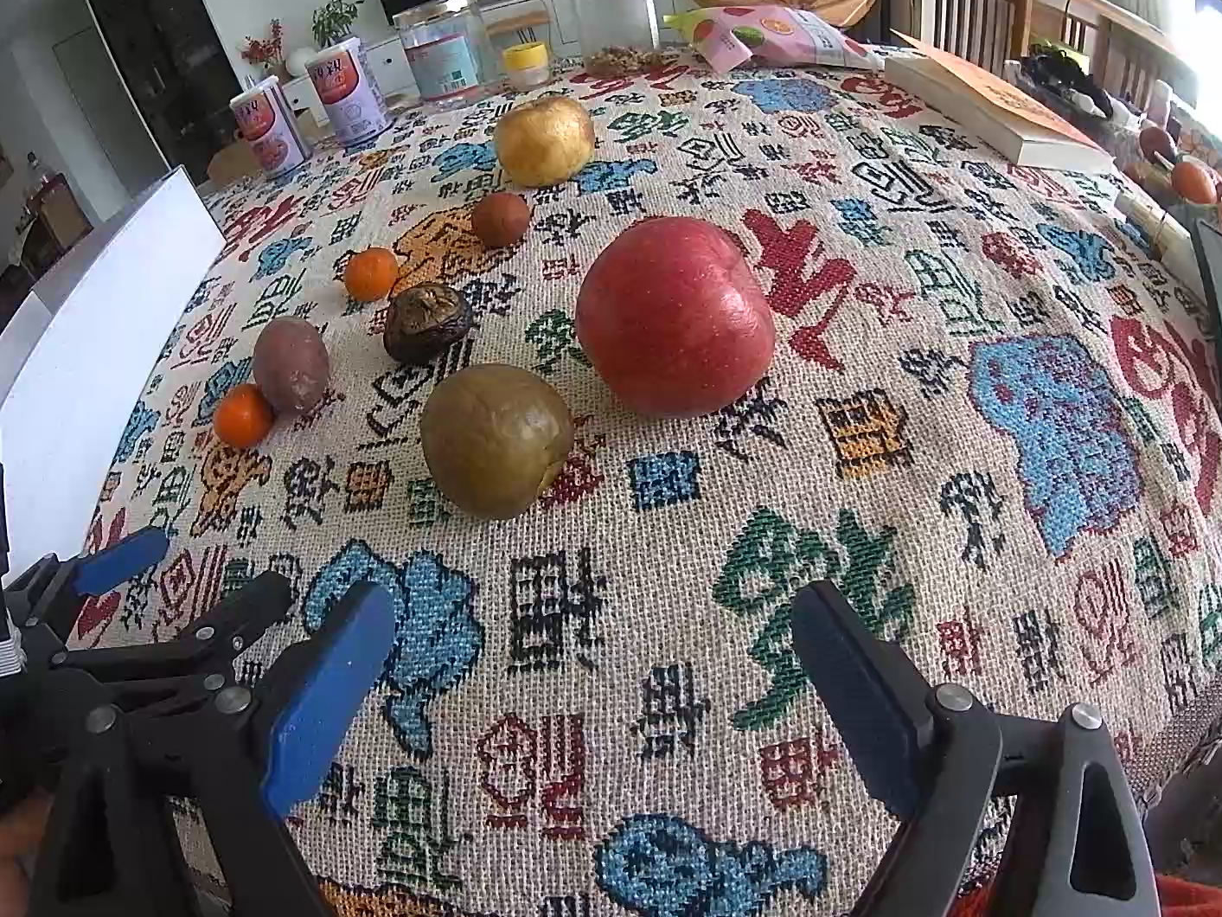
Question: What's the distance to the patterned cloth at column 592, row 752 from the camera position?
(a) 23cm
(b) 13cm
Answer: b

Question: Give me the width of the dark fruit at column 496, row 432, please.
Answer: 5cm

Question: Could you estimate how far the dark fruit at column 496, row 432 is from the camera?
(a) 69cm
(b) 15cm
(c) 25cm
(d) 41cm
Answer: b

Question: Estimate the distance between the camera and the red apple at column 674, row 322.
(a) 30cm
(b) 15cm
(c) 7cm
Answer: b

